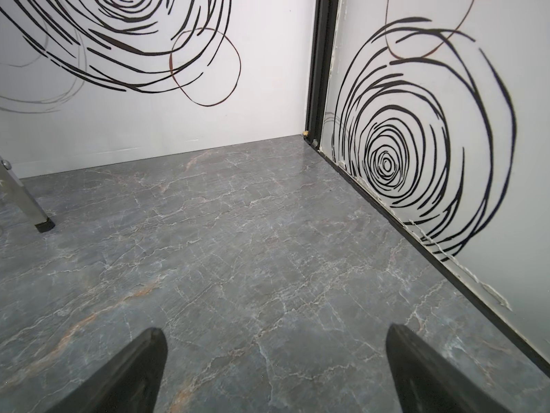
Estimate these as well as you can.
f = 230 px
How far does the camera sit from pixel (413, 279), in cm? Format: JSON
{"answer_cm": 22.7}
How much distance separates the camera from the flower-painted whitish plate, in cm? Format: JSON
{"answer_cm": null}
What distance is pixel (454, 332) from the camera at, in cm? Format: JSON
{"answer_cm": 19.1}
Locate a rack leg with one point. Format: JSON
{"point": [20, 200]}
